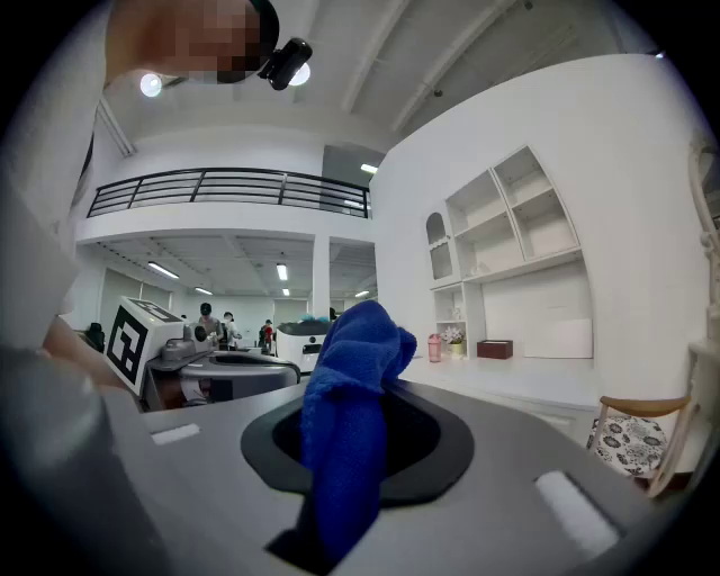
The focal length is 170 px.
Operator: Which is the closer of the two, pixel [249, 242] or pixel [498, 327]? Reply in plain English.
Robot: Of pixel [249, 242] and pixel [498, 327], the shallower in depth is pixel [498, 327].
Operator: How far would I have to move to get from pixel [257, 150] to pixel [324, 230] in a straight line in m? Reply in plain English.
Robot: The straight-line distance between pixel [257, 150] and pixel [324, 230] is 2.28 m.
Operator: Tell me the distance from the viewpoint to pixel [428, 205]. (in m) Reply in plain English.
Robot: The depth of pixel [428, 205] is 1.61 m.
Operator: depth from camera for pixel [257, 150]
(in m) Reply in plain English.
Robot: The z-distance from the camera to pixel [257, 150] is 2.39 m.
Operator: Which of pixel [243, 213] and pixel [258, 317] is at the front, depth-wise? Reply in plain English.
Robot: Of pixel [243, 213] and pixel [258, 317], the shallower in depth is pixel [243, 213].
